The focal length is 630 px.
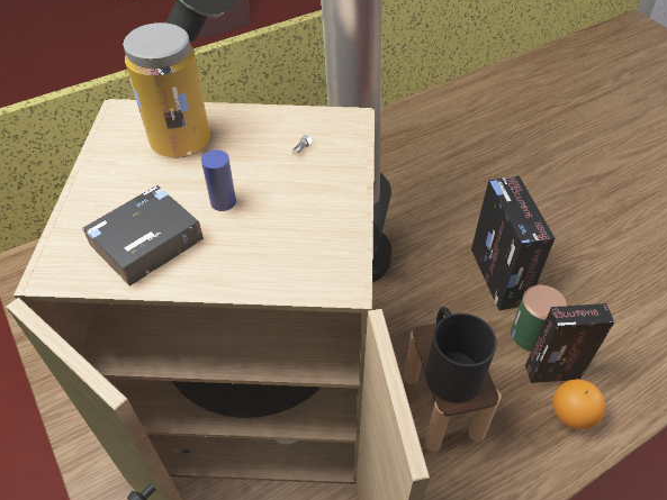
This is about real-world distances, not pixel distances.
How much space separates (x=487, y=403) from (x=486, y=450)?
0.139 meters

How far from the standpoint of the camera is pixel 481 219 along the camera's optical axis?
120.2 centimetres

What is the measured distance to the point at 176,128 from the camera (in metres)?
0.723

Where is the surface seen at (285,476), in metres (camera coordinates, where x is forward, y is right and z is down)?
(0.979, -0.075, 0.352)

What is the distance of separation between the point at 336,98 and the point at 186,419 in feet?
1.673

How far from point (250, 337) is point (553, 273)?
2.356 ft

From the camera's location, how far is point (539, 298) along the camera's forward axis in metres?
1.073

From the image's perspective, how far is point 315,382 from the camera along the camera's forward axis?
739 mm

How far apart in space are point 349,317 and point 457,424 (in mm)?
368

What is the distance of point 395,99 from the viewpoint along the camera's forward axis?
1.609 m

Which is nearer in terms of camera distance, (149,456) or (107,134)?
(149,456)

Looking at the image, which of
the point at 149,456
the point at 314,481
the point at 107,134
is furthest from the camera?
the point at 314,481

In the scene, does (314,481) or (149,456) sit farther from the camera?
(314,481)

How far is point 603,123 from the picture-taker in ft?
5.102

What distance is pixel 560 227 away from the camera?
1.328m

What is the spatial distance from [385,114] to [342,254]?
0.984m

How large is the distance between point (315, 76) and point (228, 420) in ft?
2.735

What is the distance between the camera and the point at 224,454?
1004 mm

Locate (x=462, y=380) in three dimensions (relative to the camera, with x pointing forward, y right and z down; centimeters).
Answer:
(86.6, 17.8, 18.0)

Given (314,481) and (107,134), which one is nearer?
(107,134)

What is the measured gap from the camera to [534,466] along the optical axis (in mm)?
995

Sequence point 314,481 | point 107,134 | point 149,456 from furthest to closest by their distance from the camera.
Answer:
point 314,481 → point 107,134 → point 149,456

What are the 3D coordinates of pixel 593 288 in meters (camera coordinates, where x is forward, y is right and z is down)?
(1.224, 0.508, 0.075)
